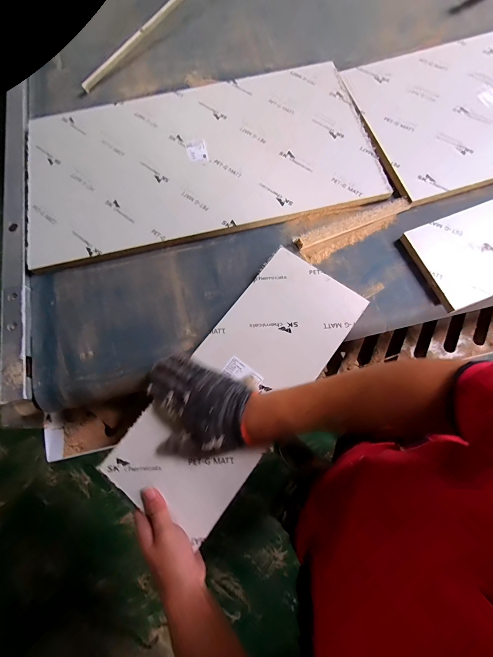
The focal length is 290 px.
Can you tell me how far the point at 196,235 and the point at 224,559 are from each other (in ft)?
4.530

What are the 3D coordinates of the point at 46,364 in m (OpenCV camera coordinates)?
(-0.342, 0.061, 0.492)

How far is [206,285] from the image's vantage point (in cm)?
52.4

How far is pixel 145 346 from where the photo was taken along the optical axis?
1.615 feet

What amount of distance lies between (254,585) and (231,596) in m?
0.105

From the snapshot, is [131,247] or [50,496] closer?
[131,247]

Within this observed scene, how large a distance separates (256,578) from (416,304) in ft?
4.434

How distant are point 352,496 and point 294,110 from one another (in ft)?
2.446

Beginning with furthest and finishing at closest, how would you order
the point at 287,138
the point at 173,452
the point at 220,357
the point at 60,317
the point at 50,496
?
the point at 50,496, the point at 287,138, the point at 60,317, the point at 220,357, the point at 173,452

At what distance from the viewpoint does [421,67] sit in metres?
0.673

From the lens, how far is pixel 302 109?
63.2 centimetres

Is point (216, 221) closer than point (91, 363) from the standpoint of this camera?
No

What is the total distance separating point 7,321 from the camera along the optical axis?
505mm

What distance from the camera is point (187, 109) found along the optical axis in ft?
2.110

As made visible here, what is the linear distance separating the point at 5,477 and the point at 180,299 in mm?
1575

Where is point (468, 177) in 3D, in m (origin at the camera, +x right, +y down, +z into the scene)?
(0.460, -0.313, 0.598)

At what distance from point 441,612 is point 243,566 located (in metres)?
1.358

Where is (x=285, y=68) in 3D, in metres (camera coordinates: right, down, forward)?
(0.094, -0.620, 0.687)

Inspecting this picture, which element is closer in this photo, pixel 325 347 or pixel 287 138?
pixel 325 347

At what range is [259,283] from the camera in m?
0.498

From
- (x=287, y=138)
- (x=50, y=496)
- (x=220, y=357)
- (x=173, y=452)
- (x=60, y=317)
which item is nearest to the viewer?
(x=173, y=452)

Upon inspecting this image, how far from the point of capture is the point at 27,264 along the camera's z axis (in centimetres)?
53.3

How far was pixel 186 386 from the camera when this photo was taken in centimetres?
41.9
